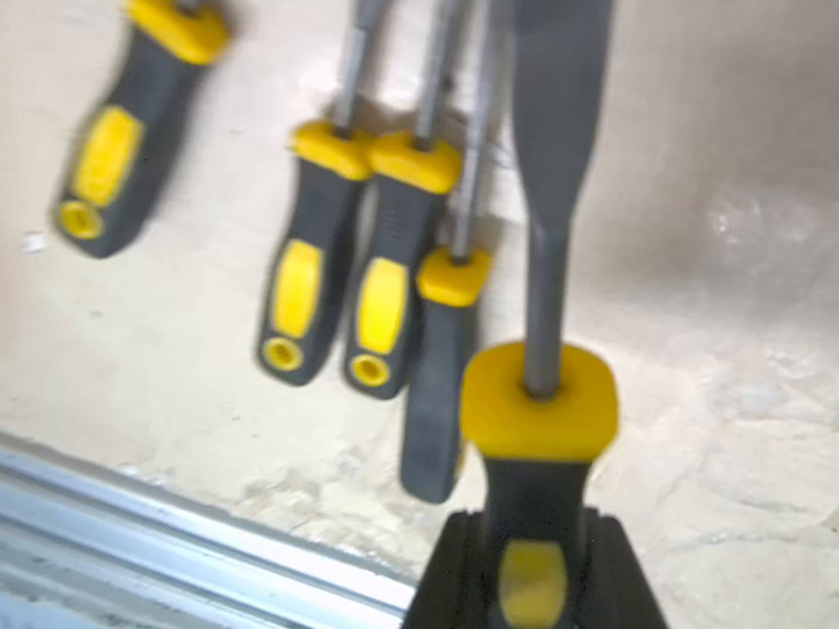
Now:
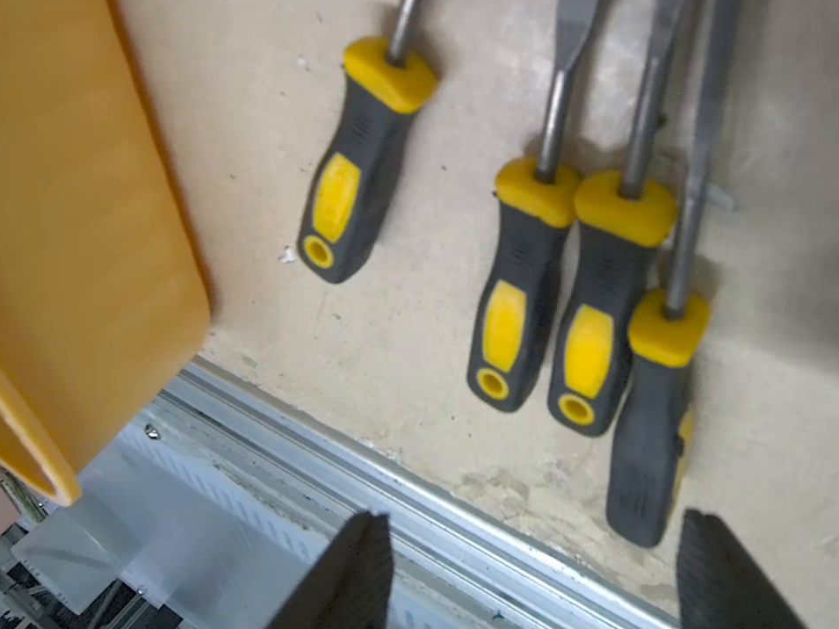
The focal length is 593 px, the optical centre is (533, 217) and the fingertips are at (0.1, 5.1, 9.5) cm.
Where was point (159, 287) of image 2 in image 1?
out of view
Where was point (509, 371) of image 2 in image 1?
[302, 336]
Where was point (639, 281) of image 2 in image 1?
[428, 234]
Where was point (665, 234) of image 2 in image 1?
[454, 183]
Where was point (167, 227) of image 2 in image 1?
out of view
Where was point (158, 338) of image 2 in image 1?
out of view
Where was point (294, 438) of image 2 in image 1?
[25, 482]
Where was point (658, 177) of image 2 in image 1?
[445, 136]
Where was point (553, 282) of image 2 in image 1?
[348, 243]
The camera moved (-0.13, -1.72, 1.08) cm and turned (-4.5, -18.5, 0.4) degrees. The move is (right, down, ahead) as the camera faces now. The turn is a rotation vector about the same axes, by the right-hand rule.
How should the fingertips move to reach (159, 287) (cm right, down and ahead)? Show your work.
Same point in image 1: out of view, so can't triangulate
Estimated depth ≈ 18.4 cm
Right of the camera ≈ -11.6 cm
Down from the camera ≈ 2.0 cm
From the fingertips = (right, down, depth) − fingertips = (-11.6, 2.0, 18.4) − (0.1, 5.1, 9.5) = (-11.7, -3.1, 8.9) cm
Between the fingers? no
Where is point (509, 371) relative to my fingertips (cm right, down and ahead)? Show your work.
Same point in image 1: (302, 336)
Lens distortion: small
Corrected for the turn = (302, 336) rotated by (4.5, 18.5, -0.4) degrees = (506, 282)
Disparity in y = 282 − 371 = -89 px
Pixels from centre = 282 − 217 = 65 px
Depth = (focal length × move down − pixels from centre × move ahead) / disparity = (593 × (-1.72) − 65 × 1.08) / (-89) = (-1019.96 − 70.2) / (-89) = -1090.16 / (-89) = 12.2 cm
Right of the camera ≈ -0.5 cm
Down from the camera ≈ 3.0 cm
From the fingertips = (right, down, depth) − fingertips = (-0.5, 3.0, 12.2) − (0.1, 5.1, 9.5) = (-0.6, -2.1, 2.7) cm
Between the fingers? no
